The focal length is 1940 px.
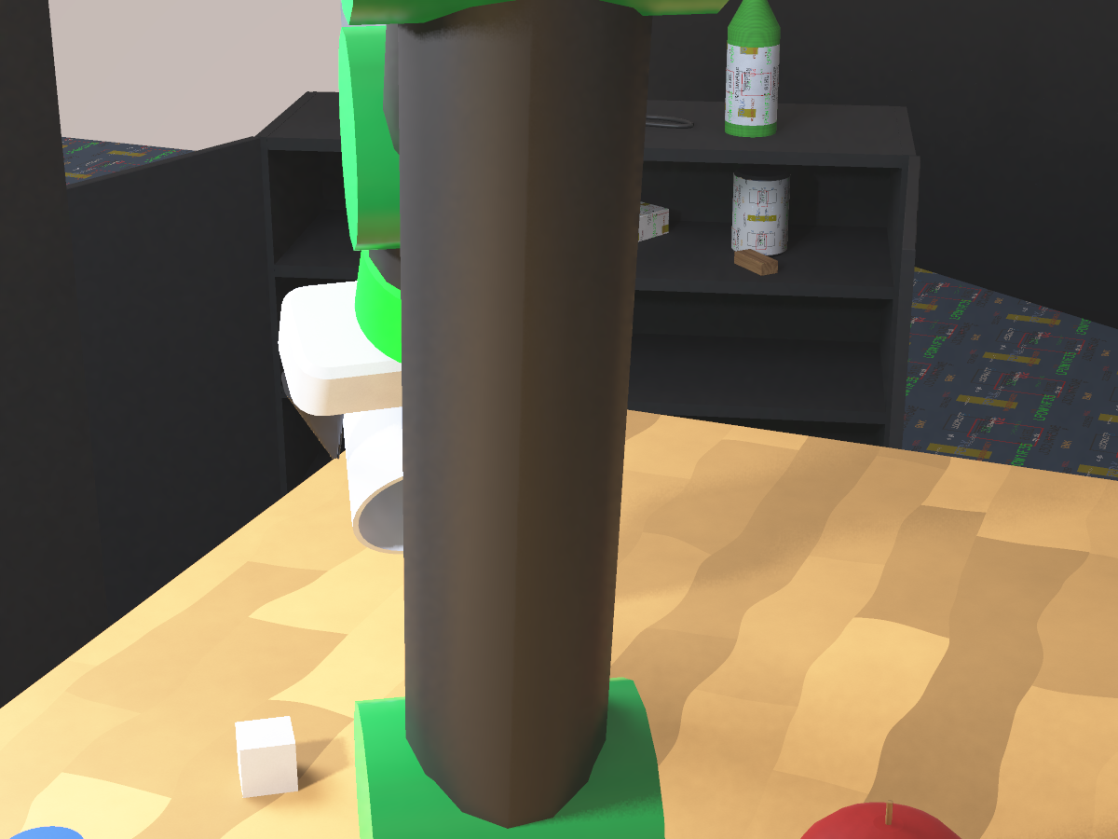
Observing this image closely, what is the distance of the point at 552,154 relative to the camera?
0.525m

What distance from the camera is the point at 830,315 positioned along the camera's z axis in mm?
2751

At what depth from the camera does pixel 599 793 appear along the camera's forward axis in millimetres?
669

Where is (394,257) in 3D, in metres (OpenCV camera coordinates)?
(-0.072, -0.070, 0.845)

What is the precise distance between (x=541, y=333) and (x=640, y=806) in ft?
0.649

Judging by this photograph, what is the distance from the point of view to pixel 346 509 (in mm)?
1250

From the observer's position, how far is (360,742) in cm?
69.5

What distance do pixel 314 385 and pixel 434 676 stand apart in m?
0.279

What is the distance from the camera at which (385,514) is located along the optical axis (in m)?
1.006

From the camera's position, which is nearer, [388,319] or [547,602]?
[547,602]

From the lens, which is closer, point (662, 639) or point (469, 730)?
point (469, 730)

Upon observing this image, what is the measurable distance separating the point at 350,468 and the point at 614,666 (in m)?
0.191

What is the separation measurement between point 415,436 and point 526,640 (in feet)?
0.253

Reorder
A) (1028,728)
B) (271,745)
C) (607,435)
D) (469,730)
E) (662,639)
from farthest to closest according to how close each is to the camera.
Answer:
(662,639) → (1028,728) → (271,745) → (469,730) → (607,435)

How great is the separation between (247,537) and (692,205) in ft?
5.246

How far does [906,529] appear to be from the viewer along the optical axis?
1.219 m

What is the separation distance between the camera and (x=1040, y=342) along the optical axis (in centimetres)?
434.5

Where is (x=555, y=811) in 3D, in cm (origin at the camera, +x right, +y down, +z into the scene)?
(-0.1, 13.4, 66.4)

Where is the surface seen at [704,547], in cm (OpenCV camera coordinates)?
(9.0, 7.9, 119.6)

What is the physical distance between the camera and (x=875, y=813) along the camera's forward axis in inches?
30.83

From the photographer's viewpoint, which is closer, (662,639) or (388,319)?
(388,319)

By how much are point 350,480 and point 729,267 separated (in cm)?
159.6

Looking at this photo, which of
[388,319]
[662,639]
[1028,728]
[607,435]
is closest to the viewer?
[607,435]
